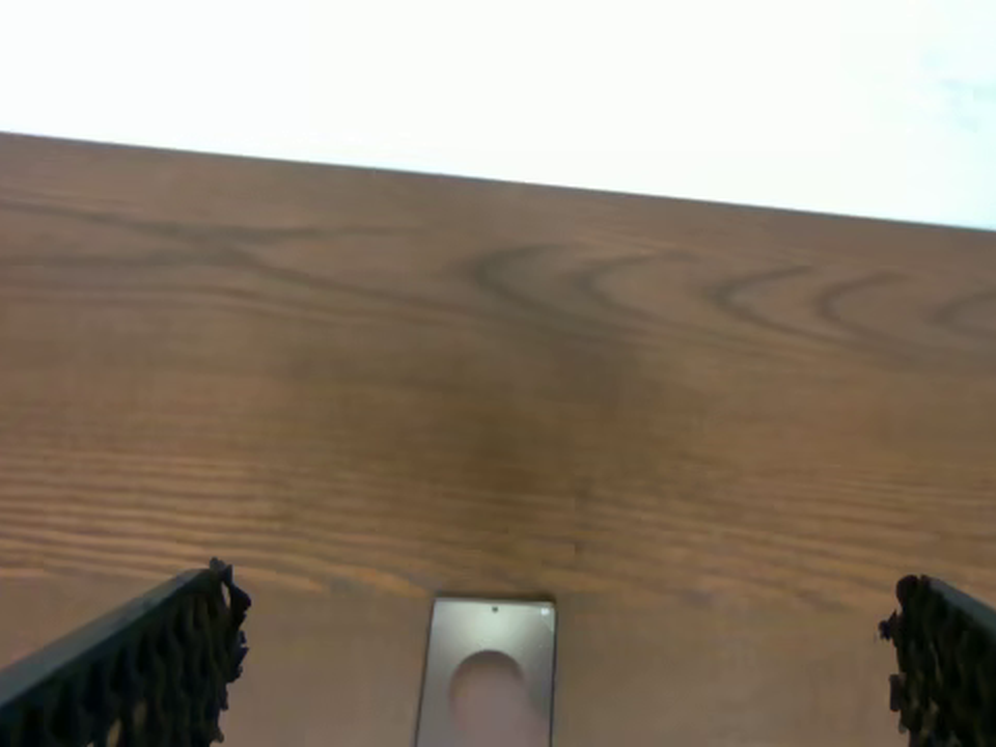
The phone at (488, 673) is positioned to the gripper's left.
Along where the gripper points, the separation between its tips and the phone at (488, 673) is 8.1 inches.
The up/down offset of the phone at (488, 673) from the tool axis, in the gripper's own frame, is 10.2 inches down.
